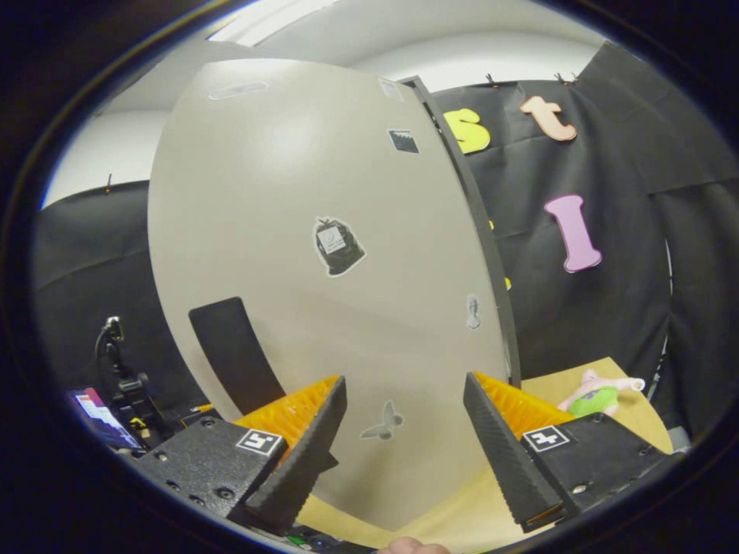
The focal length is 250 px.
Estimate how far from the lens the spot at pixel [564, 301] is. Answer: 0.557 metres.
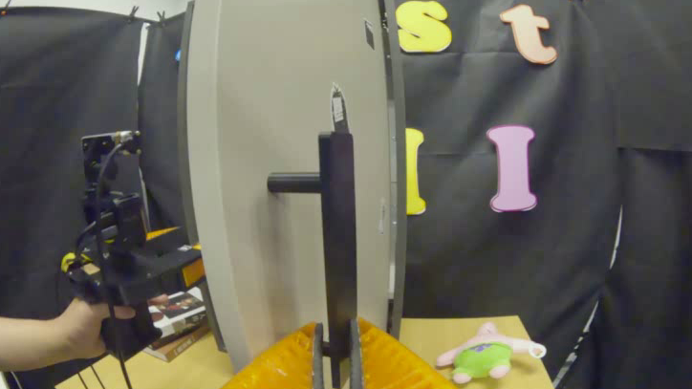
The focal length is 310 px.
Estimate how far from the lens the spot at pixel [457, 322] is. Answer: 0.713 metres.
